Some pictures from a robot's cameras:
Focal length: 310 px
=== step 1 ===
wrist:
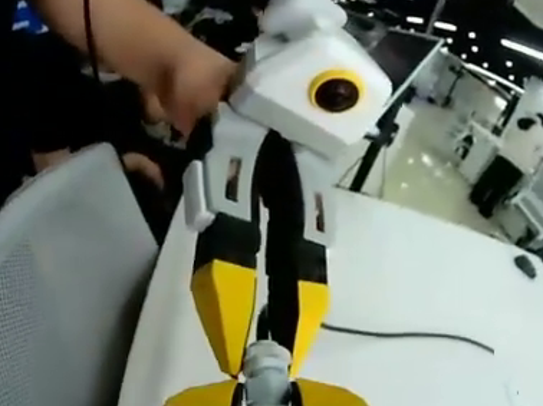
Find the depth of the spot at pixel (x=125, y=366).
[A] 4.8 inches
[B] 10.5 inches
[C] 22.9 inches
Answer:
B
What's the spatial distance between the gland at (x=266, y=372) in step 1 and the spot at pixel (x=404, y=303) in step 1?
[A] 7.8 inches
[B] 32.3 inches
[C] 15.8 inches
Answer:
C
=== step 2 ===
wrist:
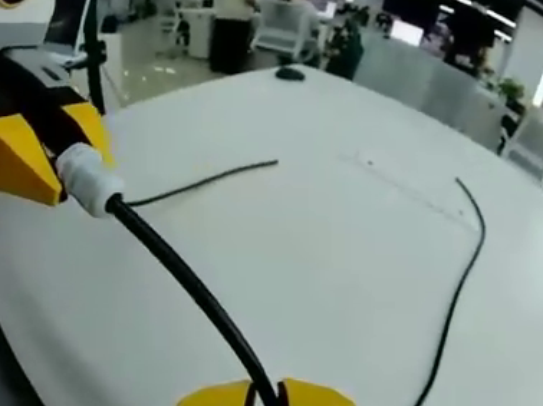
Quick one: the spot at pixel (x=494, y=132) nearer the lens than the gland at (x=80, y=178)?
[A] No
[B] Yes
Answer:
A
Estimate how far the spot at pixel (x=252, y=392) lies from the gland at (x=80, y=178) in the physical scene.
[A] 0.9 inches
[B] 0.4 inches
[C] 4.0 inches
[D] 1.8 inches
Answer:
C
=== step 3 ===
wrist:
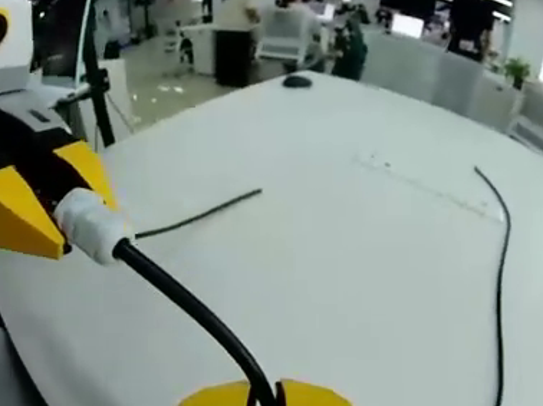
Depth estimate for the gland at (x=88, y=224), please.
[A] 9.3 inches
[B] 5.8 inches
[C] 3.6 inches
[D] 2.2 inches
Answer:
C
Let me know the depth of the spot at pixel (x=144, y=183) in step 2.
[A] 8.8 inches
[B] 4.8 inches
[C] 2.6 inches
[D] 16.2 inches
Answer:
D
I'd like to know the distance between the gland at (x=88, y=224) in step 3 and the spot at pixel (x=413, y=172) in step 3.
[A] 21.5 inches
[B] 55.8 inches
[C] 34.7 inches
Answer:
A
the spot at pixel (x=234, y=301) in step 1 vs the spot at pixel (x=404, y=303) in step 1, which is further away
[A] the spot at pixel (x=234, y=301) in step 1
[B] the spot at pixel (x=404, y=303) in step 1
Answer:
B
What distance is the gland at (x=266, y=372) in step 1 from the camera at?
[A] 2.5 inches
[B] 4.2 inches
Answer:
B
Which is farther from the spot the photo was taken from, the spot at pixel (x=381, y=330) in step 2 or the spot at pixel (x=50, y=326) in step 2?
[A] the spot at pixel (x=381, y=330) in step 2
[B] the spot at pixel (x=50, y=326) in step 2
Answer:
A
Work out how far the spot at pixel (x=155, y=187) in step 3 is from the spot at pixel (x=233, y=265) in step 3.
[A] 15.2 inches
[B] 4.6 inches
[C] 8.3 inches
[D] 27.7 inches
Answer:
C
